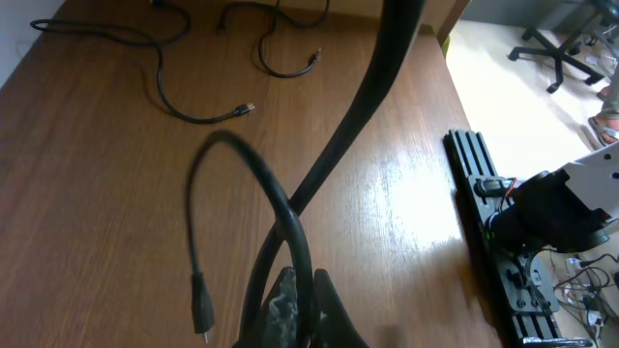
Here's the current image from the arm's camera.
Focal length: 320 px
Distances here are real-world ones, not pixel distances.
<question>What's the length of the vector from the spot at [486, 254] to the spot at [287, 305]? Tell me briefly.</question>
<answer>Looks like 17.9 in.</answer>
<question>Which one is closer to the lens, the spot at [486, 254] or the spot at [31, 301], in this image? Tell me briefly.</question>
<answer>The spot at [31, 301] is in front.</answer>
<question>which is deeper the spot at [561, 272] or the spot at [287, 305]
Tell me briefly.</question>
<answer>The spot at [561, 272] is more distant.</answer>
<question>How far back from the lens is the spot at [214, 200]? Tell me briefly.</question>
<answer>I'd estimate 17.5 in.</answer>
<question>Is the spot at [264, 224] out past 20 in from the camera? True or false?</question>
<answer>False</answer>
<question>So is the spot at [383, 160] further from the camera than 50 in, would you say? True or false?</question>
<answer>False</answer>
